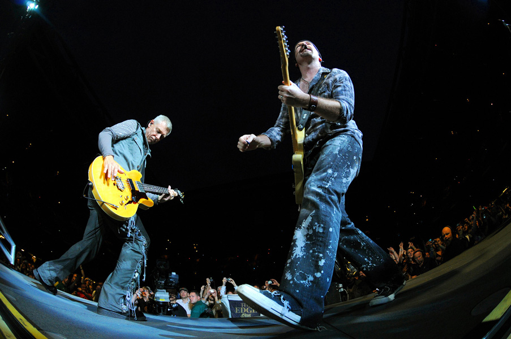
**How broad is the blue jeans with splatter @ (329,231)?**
From the image, the width of the blue jeans with splatter @ (329,231) is estimated at 0.41 m.

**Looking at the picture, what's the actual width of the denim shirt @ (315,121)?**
The breadth of the denim shirt @ (315,121) is about 0.53 m.

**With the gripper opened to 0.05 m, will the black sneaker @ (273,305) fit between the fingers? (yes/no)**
No.

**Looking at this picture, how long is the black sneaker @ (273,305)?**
From one end to the other, the black sneaker @ (273,305) is roughly 0.31 m.

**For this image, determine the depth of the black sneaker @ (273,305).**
The picture puts the black sneaker @ (273,305) at a depth of 1.20 m.

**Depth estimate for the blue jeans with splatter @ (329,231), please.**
The blue jeans with splatter @ (329,231) is at a depth of 1.44 m.

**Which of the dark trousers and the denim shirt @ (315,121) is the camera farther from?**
When the dark trousers and the denim shirt @ (315,121) are compared by camera distance, the farther is the dark trousers.

